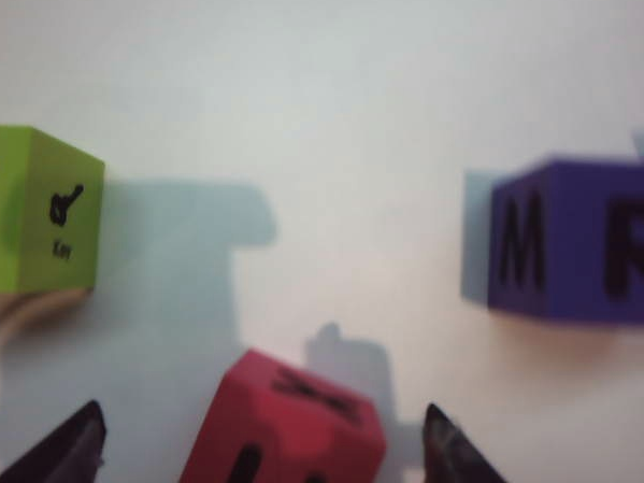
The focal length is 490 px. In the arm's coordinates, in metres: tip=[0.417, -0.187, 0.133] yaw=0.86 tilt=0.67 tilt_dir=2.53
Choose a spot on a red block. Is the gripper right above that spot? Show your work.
Red block: pixel (282, 424)
Spot straight below the gripper: (293, 376)
Error right in the picture ≈ -0.001 m
Error up in the picture ≈ -0.011 m
Picture right, in the arm's axes = (cos(yaw), sin(yaw)) = (cos(0.86), sin(0.86)) = (0.652, 0.758)
Picture up, in the arm's axes = (-sin(yaw), cos(yaw)) = (-0.758, 0.652)
Move = error right × picture right + error up × picture up = -0.001 × (0.652, 0.758) + (-0.011) × (-0.758, 0.652) = (0.008, -0.008) m
Goal = tip + move = (0.417, -0.187) + (0.008, -0.008) = (0.425, -0.195) m
Distance to move = √(0.008² + (-0.008)²) = 0.011 m
Lined up (within 0.02 m)? 0.011 < 0.02, so yes
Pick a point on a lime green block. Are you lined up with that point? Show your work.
Lime green block: pixel (31, 213)
Spot straight below the gripper: (293, 376)
Error right in the picture ≈ -0.080 m
Error up in the picture ≈ 0.047 m
Picture right, in the arm's axes = (cos(yaw), sin(yaw)) = (cos(0.86), sin(0.86)) = (0.652, 0.758)
Picture up, in the arm's axes = (-sin(yaw), cos(yaw)) = (-0.758, 0.652)
Move = error right × picture right + error up × picture up = -0.080 × (0.652, 0.758) + 0.047 × (-0.758, 0.652) = (-0.088, -0.030) m
Goal = tip + move = (0.417, -0.187) + (-0.088, -0.030) = (0.329, -0.217) m
Distance to move = √((-0.088)² + (-0.030)²) = 0.093 m
Lined up (within 0.02 m)? 0.093 ≥ 0.02, so no
